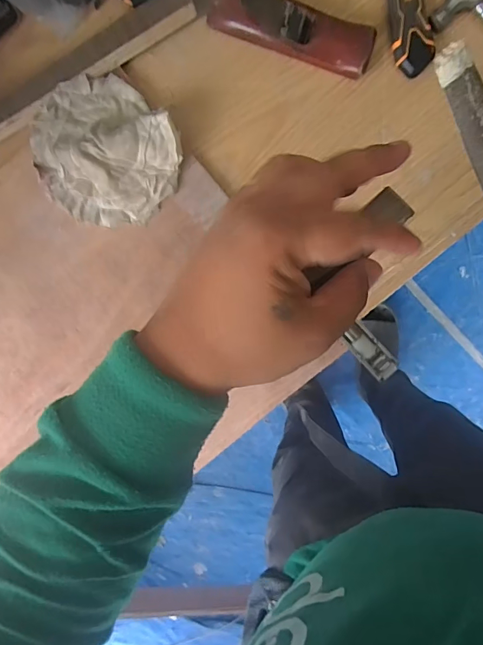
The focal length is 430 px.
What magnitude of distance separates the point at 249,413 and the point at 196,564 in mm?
974

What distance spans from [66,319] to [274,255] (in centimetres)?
44.5

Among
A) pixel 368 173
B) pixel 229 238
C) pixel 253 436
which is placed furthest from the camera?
pixel 253 436

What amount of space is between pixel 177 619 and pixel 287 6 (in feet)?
5.22

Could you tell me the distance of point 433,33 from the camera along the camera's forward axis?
1.640 feet

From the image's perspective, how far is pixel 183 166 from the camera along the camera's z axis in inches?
20.83

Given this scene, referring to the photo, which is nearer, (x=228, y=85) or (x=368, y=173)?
(x=368, y=173)

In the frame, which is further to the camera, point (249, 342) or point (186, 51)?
point (186, 51)

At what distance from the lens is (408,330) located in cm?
118.9

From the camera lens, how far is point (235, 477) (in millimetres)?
1274

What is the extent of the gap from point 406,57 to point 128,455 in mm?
548

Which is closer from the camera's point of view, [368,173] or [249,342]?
[249,342]

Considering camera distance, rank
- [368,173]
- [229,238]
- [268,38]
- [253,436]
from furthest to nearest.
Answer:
[253,436] > [268,38] > [368,173] > [229,238]

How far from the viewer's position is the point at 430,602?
230mm

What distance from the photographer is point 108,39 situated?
496 mm

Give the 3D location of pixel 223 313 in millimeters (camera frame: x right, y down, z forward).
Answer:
(-8, -4, 189)

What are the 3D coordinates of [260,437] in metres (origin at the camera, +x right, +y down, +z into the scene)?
(0.056, 0.332, 1.234)

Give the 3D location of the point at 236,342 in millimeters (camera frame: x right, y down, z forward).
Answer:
(-2, 9, 190)

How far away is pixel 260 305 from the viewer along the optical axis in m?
0.18

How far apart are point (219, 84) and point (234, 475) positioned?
41.72 inches

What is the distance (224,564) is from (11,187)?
120.0cm

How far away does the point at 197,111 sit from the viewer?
0.53 metres

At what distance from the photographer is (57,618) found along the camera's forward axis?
0.661 feet
